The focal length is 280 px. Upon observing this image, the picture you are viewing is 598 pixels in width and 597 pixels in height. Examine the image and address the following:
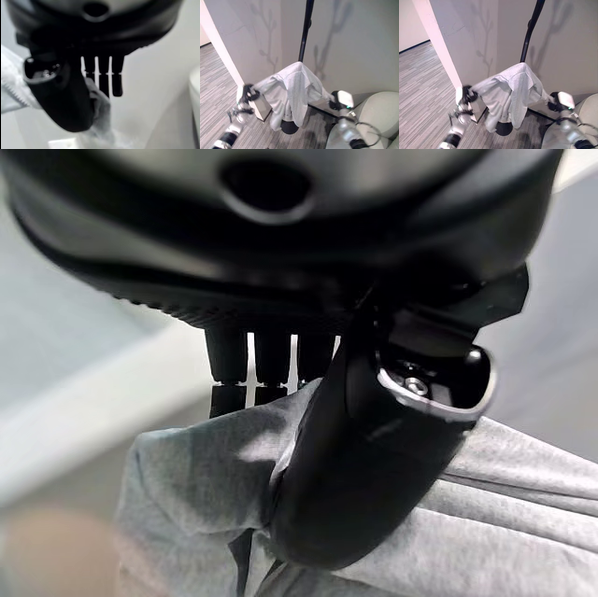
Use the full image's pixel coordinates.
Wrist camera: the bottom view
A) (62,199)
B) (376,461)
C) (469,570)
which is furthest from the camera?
(469,570)

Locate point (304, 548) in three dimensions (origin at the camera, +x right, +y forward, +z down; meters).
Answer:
(-0.002, 0.094, 0.055)

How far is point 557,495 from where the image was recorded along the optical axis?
0.105m

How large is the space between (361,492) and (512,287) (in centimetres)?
6.1

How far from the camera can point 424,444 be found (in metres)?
0.064

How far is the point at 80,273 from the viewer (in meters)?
0.062

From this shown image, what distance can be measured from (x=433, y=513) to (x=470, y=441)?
0.032 m

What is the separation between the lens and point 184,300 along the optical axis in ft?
0.229

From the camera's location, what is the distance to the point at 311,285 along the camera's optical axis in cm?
6.3

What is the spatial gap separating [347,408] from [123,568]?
9.5cm

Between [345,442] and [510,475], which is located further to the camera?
[510,475]

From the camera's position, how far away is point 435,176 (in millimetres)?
48

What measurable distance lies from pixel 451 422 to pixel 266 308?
0.052 m

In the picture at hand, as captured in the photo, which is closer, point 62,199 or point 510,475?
point 62,199

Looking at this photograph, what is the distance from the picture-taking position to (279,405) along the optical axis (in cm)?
9.6

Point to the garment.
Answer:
[524,504]

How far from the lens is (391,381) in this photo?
0.199ft

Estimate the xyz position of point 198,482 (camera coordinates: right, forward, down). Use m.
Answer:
(-0.035, 0.086, 0.030)
